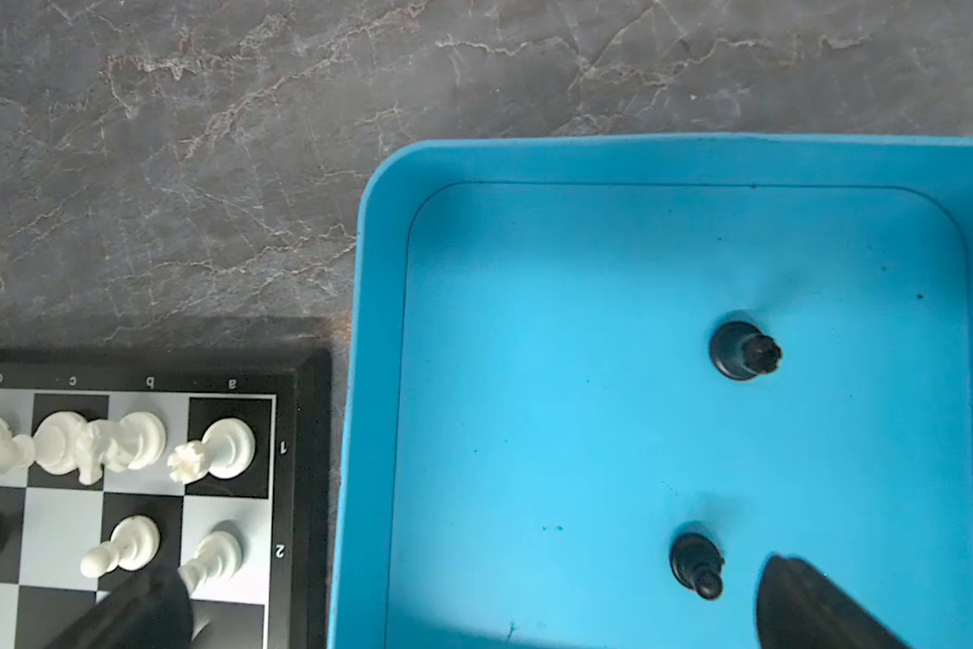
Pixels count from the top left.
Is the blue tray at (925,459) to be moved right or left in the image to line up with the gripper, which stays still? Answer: left
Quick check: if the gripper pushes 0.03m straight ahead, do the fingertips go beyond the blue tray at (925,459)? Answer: no
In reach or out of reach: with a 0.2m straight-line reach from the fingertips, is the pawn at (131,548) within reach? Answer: yes
